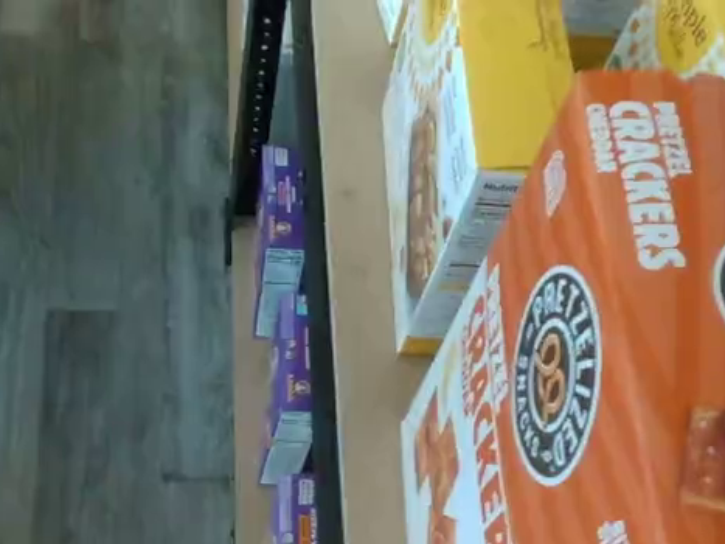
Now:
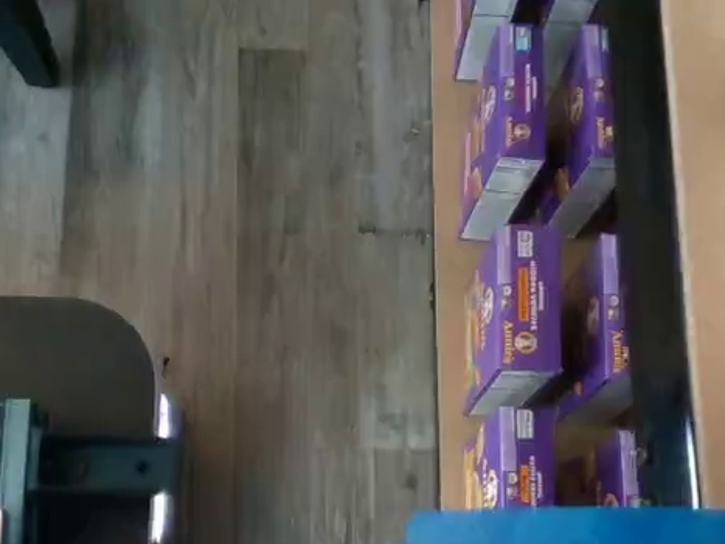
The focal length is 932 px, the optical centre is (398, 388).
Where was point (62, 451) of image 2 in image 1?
out of view
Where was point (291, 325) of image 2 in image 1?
out of view
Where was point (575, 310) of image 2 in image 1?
out of view
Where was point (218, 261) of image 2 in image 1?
[11, 516]
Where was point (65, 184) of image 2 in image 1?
out of view
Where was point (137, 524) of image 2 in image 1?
out of view
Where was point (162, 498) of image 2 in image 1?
out of view
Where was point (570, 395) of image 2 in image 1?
out of view
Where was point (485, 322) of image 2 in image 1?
out of view
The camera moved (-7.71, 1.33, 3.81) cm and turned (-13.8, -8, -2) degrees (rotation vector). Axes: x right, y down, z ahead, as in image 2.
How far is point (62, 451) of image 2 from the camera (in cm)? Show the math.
Match in image 1: out of view, so can't triangulate
Estimated depth ≈ 66.5 cm
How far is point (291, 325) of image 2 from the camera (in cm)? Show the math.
Match in image 1: out of view, so can't triangulate
Estimated depth ≈ 108.5 cm
